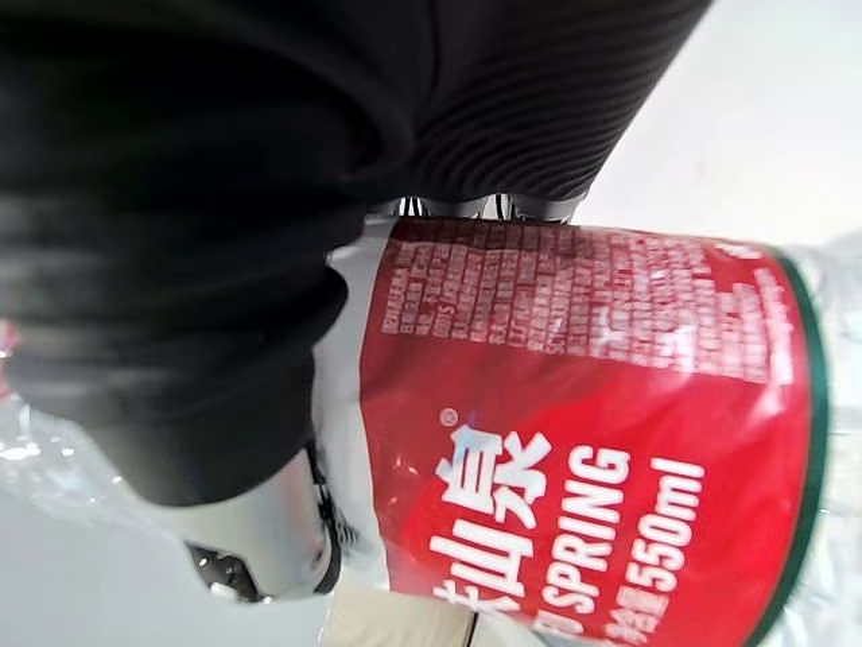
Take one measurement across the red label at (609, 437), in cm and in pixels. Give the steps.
Real size ≈ 7.2 cm
Endpoints: (361, 414), (825, 457)
Apparent size = √((825 - 361)² + (457 - 414)²) = 466 px
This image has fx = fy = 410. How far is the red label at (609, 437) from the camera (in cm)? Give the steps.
Distance = focal length × real size / apparent size = 410 × 7.2 / 466 = 6.3 cm
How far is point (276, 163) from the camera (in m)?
0.043
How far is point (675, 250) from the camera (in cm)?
7.7
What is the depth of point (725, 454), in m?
0.063
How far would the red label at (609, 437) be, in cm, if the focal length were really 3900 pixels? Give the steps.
Distance = focal length × real size / apparent size = 3900 × 7.2 / 466 = 60.3 cm
